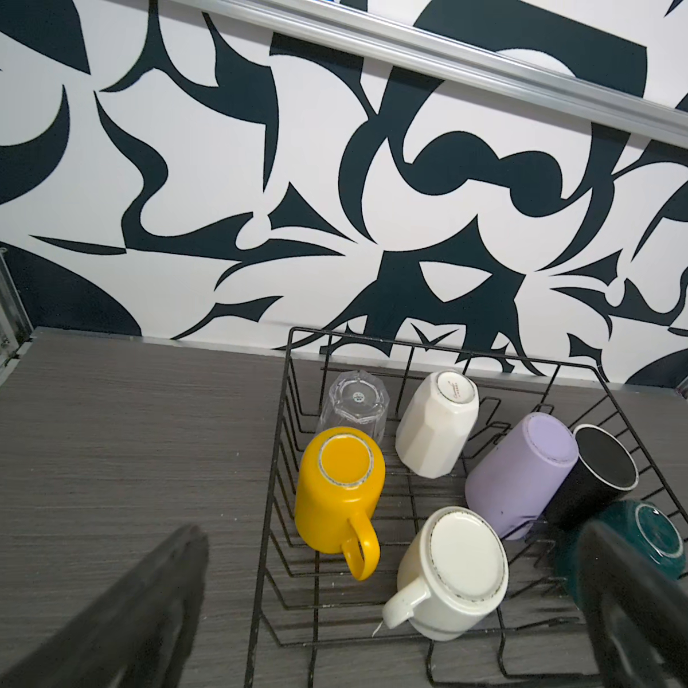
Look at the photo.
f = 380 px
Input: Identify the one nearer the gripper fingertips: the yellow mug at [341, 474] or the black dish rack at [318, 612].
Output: the yellow mug
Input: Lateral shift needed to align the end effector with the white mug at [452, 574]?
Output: 56 mm right
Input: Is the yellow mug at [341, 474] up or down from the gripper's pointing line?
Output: down
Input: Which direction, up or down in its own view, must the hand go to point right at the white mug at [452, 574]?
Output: down
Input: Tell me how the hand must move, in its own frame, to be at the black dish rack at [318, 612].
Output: 63 mm left / 298 mm down / 149 mm forward
